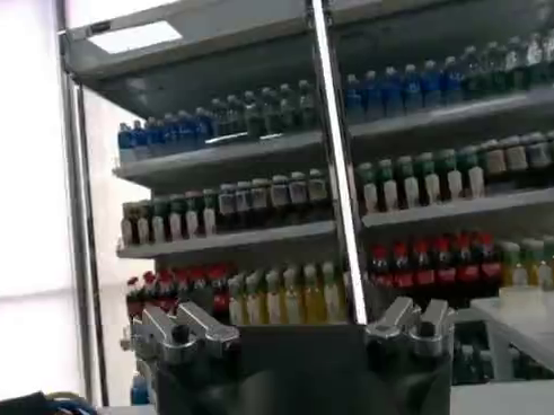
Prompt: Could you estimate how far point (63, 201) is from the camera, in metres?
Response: ~2.33 m

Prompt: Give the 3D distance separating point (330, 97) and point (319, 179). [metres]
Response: ~0.31 m

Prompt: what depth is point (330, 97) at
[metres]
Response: ~1.27 m

